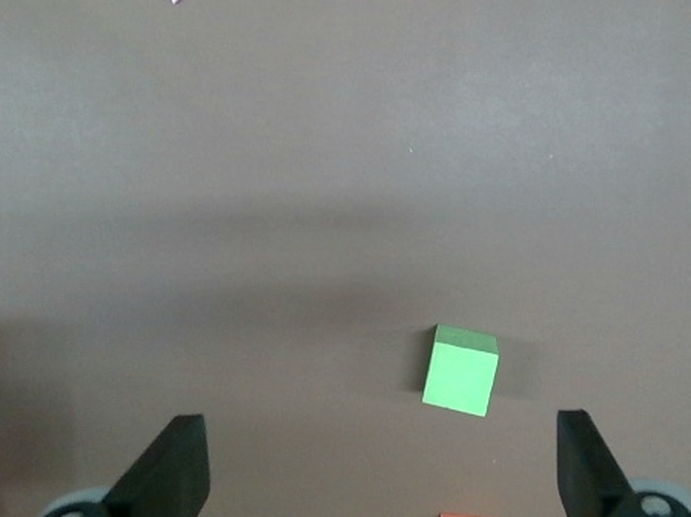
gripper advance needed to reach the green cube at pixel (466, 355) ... 368 mm
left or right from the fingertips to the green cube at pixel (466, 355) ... Right
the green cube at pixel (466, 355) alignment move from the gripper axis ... Right 54 mm, then down 123 mm
